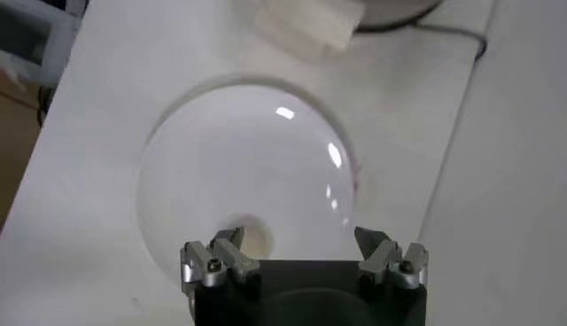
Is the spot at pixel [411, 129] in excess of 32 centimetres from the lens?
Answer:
yes
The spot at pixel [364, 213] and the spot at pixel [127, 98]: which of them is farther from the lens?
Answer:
Depth comparison of the spot at pixel [364, 213] and the spot at pixel [127, 98]: the farther is the spot at pixel [364, 213].
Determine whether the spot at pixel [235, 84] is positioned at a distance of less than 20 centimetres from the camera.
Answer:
no
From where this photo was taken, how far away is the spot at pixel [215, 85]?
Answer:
The spot at pixel [215, 85] is at a depth of 42 centimetres.
